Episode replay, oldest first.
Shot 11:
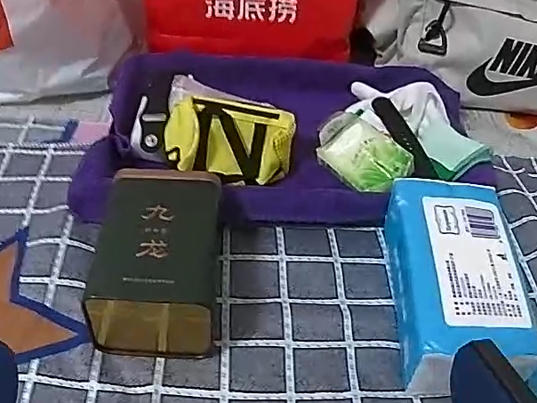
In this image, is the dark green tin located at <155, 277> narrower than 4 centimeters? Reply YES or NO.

NO

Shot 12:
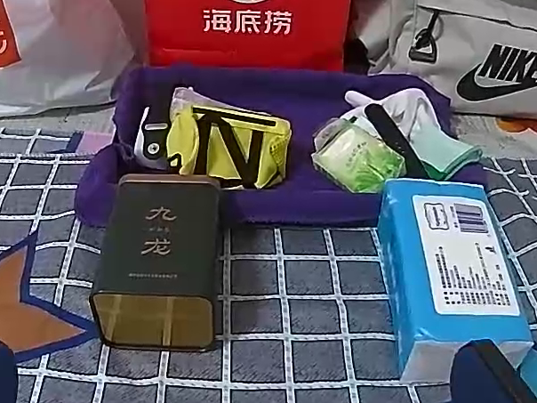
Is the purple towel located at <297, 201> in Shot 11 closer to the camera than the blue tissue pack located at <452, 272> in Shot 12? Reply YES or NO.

NO

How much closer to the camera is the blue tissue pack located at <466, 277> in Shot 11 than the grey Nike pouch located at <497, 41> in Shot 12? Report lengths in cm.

22.7 centimeters

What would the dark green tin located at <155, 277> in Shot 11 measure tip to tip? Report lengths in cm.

approximately 13.2 centimeters

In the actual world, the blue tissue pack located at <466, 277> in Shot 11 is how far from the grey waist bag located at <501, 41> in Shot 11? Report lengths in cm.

approximately 33.6 centimeters

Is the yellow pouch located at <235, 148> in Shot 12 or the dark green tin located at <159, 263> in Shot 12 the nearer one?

the dark green tin

